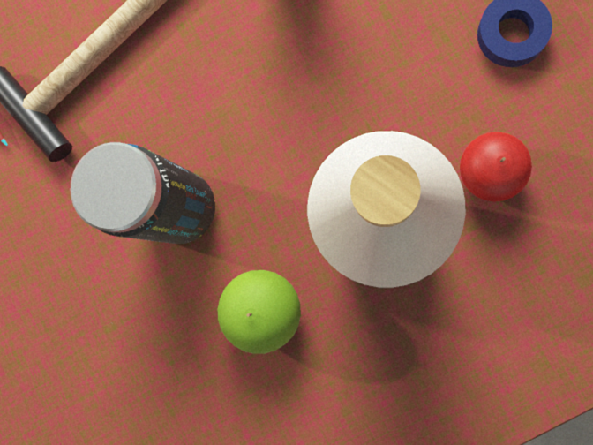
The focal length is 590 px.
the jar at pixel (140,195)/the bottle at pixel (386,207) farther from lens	the jar
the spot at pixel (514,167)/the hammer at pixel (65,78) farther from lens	the hammer at pixel (65,78)
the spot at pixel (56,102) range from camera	60.5 cm
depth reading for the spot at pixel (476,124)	55.2 cm
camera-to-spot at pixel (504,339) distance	53.2 cm
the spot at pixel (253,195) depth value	57.9 cm
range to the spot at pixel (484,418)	52.9 cm
